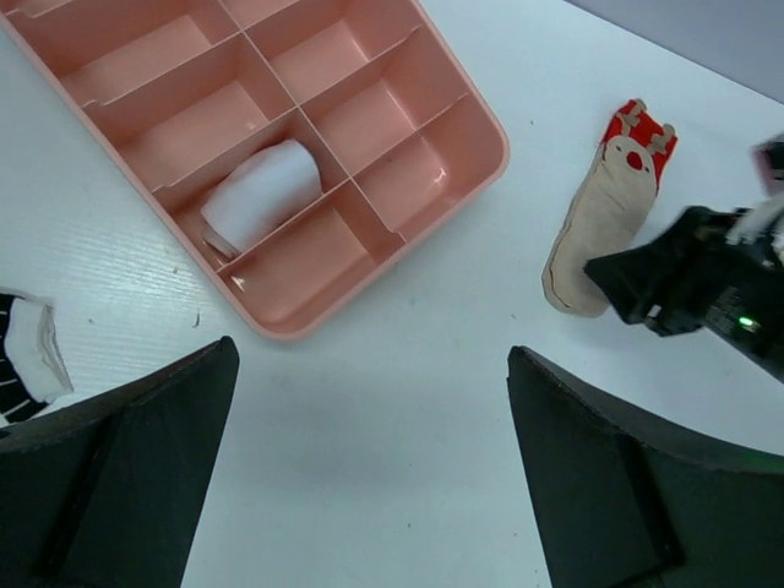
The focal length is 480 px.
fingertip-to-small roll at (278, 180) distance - 22.0 cm
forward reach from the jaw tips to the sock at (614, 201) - 30.9 cm
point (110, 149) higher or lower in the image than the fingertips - higher
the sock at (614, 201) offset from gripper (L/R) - 23.2 cm right
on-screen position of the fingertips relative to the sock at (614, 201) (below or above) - below
